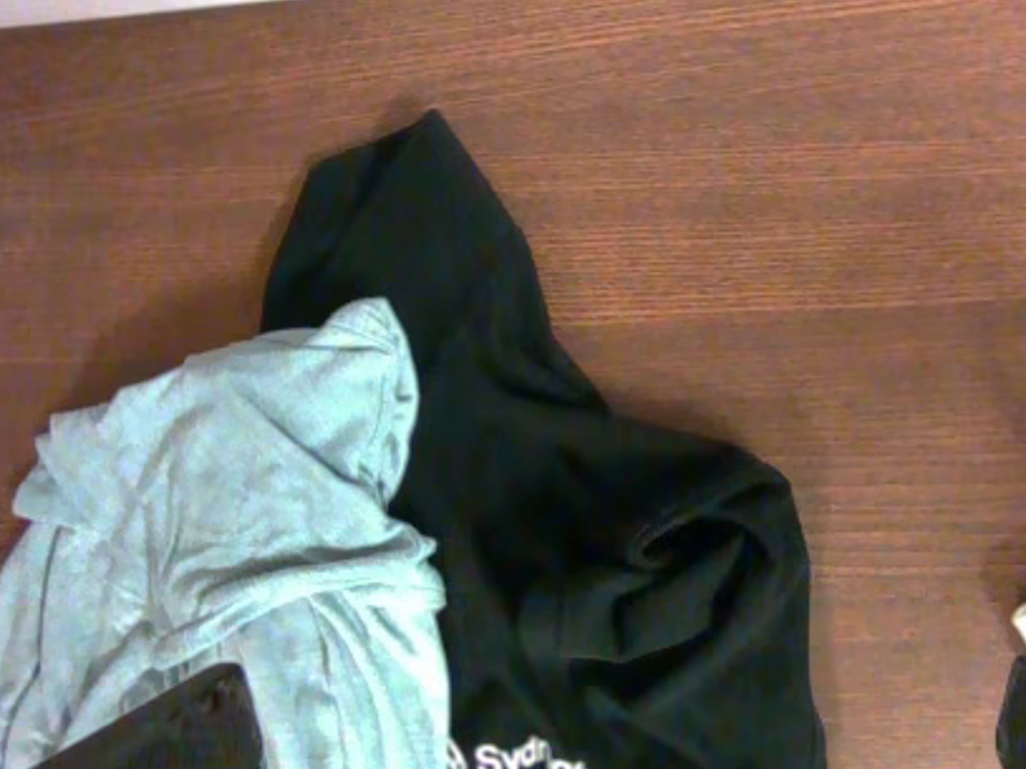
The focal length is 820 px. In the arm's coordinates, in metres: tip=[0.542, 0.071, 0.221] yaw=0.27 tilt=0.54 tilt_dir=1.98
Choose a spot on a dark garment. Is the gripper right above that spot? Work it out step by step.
Dark garment: at (613, 525)
Where the gripper would land: (677, 557)
Error right in the picture ≈ -0.023 m
Error up in the picture ≈ 0.010 m
Picture right, in the arm's axes = (cos(yaw), sin(yaw)) = (cos(0.27), sin(0.27)) = (0.964, 0.267)
Picture up, in the arm's axes = (-sin(yaw), cos(yaw)) = (-0.267, 0.964)
Move = error right × picture right + error up × picture up = -0.023 × (0.964, 0.267) + 0.010 × (-0.267, 0.964) = (-0.025, 0.003) m
New position = tip + move = (0.542, 0.071) + (-0.025, 0.003) = (0.517, 0.074) m
Distance to move = √((-0.025)² + 0.003²) = 0.025 m
Lined up (within 0.02 m)? 0.025 ≥ 0.02, so no
